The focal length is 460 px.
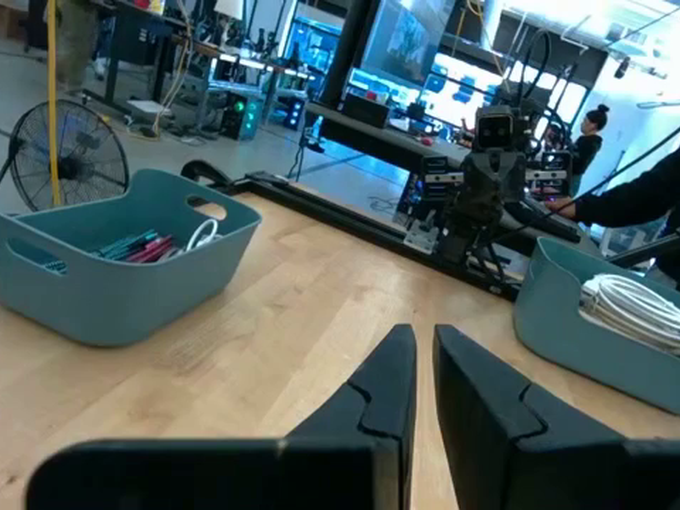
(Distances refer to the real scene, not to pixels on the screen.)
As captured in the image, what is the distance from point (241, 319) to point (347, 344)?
0.101 meters

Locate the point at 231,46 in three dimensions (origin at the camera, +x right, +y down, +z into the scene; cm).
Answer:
(-87.3, -170.0, 382.1)

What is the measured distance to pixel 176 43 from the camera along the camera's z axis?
3.718 metres

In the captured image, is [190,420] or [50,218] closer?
[190,420]

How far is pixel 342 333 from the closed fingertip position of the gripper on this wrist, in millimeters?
349

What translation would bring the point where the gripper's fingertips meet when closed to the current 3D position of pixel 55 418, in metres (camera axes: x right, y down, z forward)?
(-0.181, 0.073, 0.165)

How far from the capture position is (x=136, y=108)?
3.649 metres

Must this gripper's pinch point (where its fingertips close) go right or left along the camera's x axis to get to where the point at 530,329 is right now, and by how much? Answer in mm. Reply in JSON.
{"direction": "right", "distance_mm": 220}

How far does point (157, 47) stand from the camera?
12.170 feet

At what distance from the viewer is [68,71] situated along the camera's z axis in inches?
147.92

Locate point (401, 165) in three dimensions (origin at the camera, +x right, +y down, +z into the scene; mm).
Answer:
(156, -225, 1145)

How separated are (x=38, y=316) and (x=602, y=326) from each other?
0.558 meters

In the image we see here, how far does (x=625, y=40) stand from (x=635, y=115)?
2.264ft

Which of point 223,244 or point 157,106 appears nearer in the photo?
point 223,244

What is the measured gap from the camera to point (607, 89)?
3849 millimetres

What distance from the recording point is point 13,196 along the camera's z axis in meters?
2.304

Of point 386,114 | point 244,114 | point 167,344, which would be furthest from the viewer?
point 244,114

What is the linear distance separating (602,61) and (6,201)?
4374mm

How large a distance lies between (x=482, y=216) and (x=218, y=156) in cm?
323.4

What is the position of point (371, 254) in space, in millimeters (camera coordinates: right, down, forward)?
(48, -1, 675)

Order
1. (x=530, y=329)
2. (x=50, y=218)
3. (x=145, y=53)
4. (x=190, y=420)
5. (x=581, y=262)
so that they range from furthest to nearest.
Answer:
(x=145, y=53) → (x=581, y=262) → (x=530, y=329) → (x=50, y=218) → (x=190, y=420)

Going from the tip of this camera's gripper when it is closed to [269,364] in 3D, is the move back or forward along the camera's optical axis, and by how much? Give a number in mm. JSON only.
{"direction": "forward", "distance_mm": 267}

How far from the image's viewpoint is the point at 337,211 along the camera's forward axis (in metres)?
0.807

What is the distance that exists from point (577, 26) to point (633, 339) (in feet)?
14.281

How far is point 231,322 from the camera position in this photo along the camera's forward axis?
1.346 ft

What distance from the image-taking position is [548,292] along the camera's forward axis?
535 millimetres
